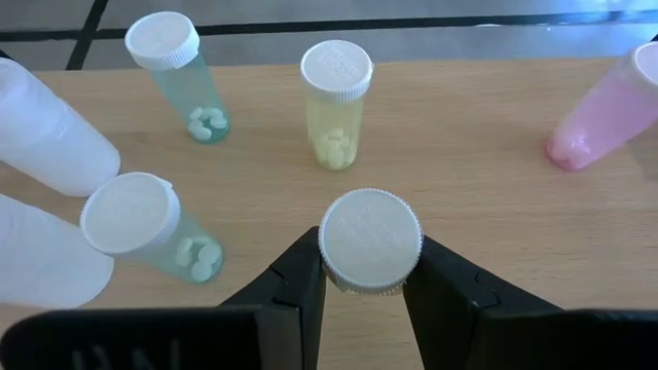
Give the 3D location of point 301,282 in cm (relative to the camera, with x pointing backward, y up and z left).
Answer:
(-7.0, -2.0, 0.6)

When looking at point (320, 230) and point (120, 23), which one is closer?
point (320, 230)

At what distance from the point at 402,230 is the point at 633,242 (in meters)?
0.142

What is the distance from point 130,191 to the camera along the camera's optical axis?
10.1cm

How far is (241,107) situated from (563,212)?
6.99 inches

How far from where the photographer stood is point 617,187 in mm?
168

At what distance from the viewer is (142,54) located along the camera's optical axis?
5.00 inches

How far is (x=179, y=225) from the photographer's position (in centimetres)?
10.6

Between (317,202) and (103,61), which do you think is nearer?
(317,202)

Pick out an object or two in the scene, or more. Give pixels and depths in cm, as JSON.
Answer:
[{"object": "shelf", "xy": [494, 154], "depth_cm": 17.6}]

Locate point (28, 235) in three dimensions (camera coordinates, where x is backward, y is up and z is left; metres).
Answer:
(-0.108, -0.016, 0.100)

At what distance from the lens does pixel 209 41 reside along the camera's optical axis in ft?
5.291

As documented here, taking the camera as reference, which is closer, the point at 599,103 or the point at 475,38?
the point at 599,103

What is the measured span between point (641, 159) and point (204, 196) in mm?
229

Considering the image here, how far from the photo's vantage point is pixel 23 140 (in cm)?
12.7

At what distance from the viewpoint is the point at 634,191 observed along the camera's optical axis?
0.548 ft

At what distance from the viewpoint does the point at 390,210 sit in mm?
89

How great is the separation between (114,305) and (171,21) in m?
0.122
